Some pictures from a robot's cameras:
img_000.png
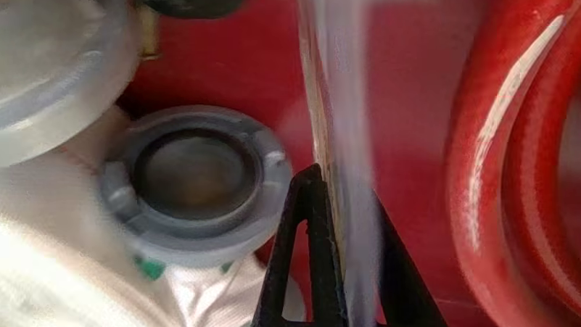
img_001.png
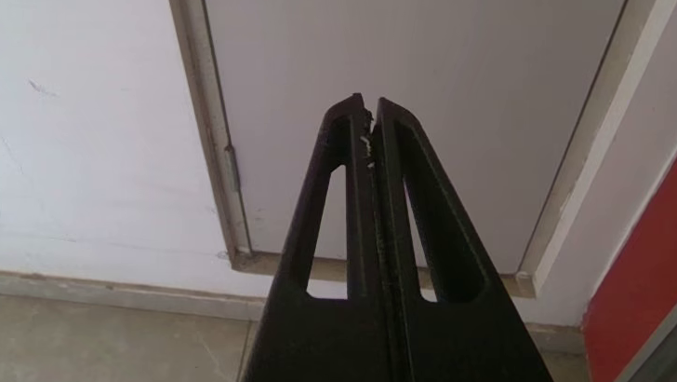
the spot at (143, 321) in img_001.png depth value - 1297 mm.
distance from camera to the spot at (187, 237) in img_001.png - 1104 mm.
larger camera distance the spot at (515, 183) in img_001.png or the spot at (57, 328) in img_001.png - The spot at (57, 328) in img_001.png.
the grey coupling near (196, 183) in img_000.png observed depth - 269 mm.
